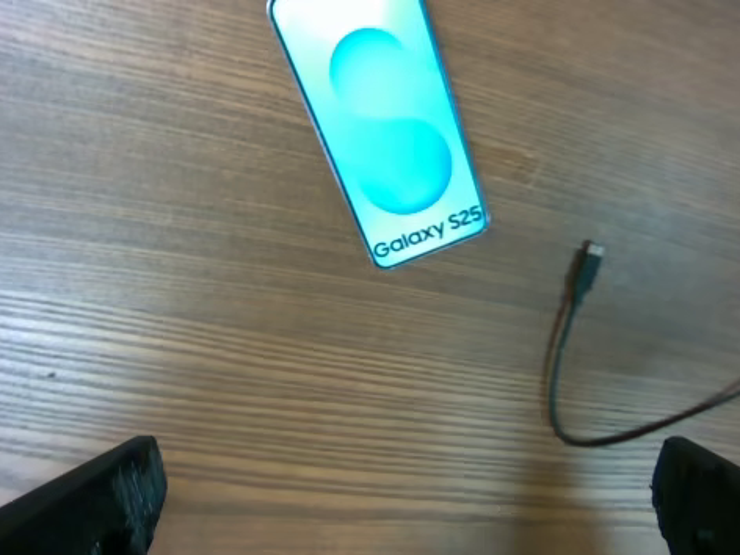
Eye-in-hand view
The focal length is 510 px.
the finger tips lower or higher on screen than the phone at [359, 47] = lower
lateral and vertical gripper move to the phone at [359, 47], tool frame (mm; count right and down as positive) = [-26, -67]
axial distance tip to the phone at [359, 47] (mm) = 194
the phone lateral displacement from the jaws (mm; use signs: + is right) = -26
